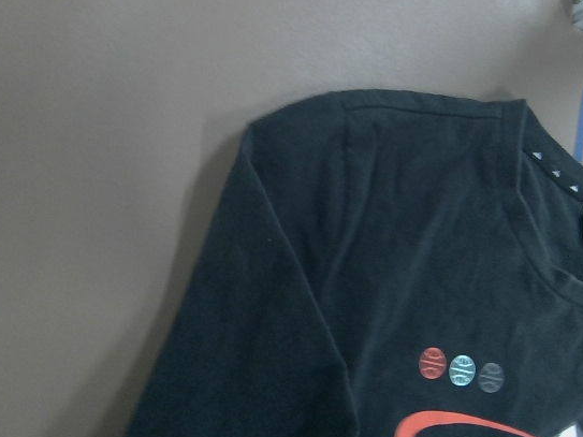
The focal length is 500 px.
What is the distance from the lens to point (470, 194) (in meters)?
0.311

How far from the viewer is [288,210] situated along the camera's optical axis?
256 millimetres

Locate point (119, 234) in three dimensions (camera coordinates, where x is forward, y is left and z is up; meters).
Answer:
(0.228, 0.077, -0.007)

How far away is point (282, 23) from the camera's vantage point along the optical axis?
0.273 meters

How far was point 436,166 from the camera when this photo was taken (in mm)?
304

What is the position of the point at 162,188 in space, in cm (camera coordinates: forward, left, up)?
(23.7, 6.0, 1.4)

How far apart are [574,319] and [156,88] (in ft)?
0.991

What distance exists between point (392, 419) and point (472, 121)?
0.188 meters

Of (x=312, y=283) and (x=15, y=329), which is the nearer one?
(x=15, y=329)

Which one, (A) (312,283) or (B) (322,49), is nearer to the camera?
(A) (312,283)

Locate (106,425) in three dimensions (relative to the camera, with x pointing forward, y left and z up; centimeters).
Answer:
(21.6, 7.9, -8.9)

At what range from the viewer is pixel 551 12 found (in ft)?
1.186

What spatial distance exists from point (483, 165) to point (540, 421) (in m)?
0.167

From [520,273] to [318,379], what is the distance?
0.169 meters

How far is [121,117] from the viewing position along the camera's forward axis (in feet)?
0.767

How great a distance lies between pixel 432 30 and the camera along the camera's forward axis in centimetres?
31.5

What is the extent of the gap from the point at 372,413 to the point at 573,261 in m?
0.189

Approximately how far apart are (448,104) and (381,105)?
52mm

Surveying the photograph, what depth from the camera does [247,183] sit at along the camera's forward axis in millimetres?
245

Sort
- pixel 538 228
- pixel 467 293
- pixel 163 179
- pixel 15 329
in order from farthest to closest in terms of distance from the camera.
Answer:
1. pixel 538 228
2. pixel 467 293
3. pixel 163 179
4. pixel 15 329

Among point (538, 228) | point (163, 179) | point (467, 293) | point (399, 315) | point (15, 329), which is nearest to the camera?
point (15, 329)

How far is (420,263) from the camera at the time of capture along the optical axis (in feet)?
0.942

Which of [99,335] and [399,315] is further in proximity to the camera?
[399,315]
